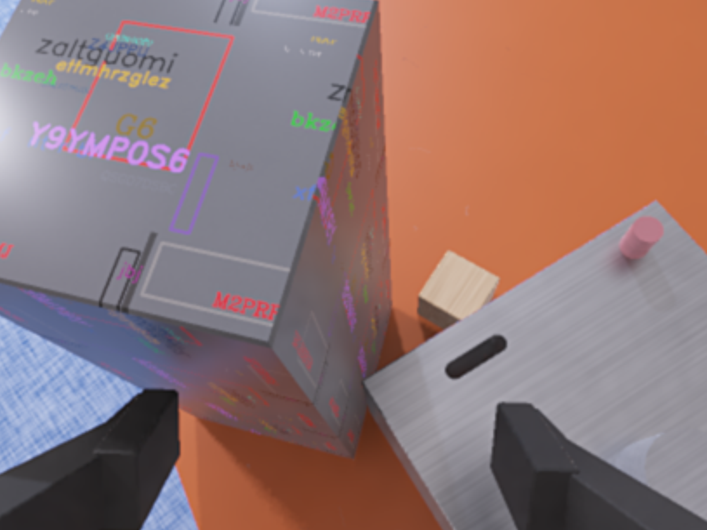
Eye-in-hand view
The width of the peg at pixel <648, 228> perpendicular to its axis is 10 mm.
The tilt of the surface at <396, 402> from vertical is 90°.
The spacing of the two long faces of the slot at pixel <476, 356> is 7 mm.
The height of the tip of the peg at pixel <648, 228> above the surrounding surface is 14 mm.
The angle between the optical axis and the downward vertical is 23°.
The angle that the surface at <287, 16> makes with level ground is 0°.
